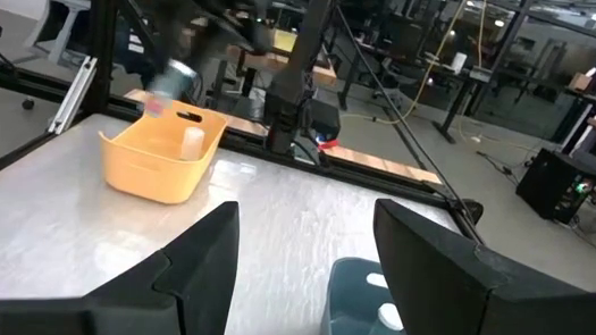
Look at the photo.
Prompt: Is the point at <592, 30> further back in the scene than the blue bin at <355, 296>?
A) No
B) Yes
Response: B

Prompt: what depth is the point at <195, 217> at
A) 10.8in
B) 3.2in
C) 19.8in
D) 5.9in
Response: C

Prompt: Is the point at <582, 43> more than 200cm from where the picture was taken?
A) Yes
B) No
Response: A

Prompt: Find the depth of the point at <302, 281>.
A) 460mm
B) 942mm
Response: A

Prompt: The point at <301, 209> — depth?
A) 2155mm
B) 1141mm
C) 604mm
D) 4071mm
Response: C

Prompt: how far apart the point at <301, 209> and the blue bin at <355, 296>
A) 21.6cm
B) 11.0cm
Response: A

